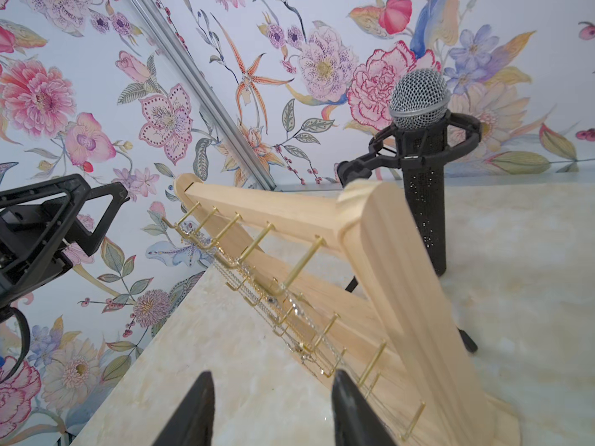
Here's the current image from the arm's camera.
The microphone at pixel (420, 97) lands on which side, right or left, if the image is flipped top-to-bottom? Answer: right
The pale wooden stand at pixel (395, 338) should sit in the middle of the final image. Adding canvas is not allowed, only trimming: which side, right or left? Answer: left
